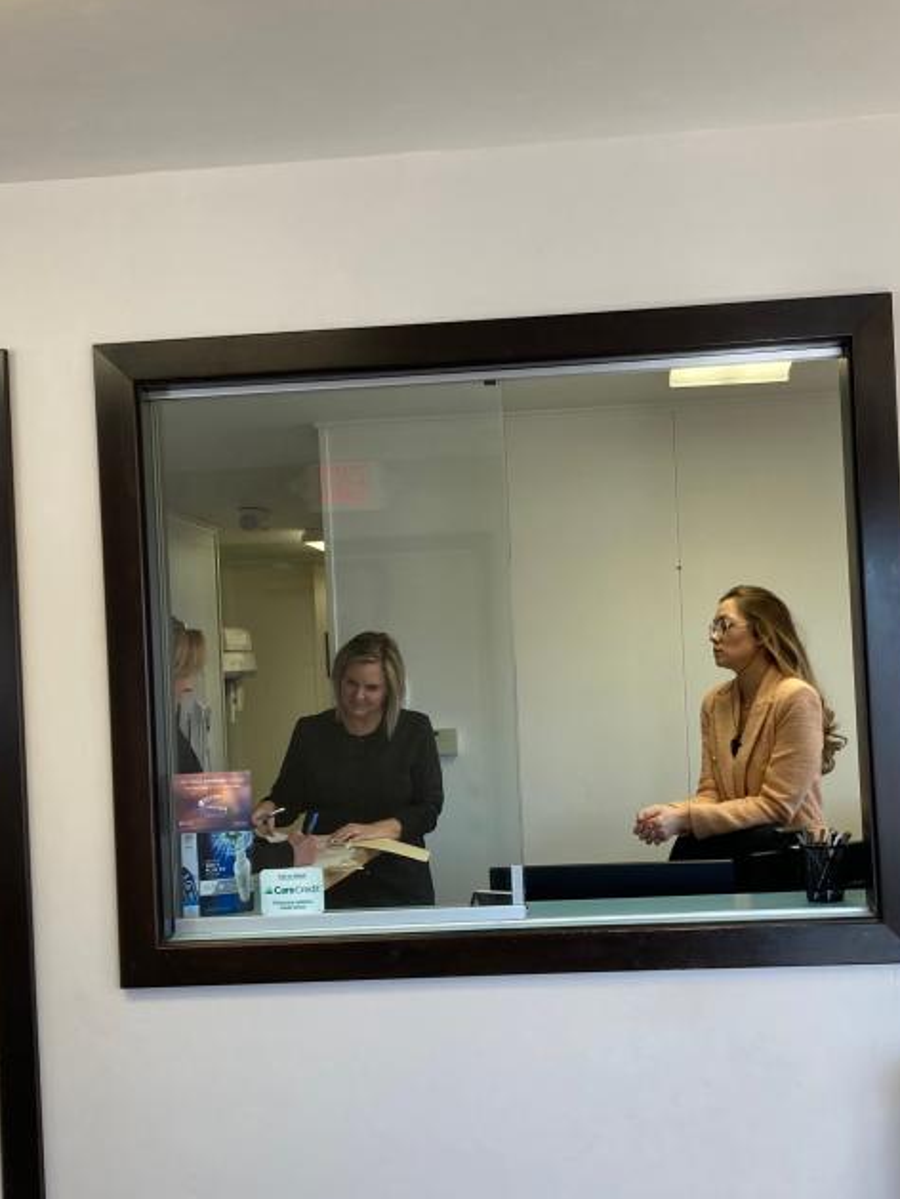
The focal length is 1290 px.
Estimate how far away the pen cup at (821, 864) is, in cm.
244.5
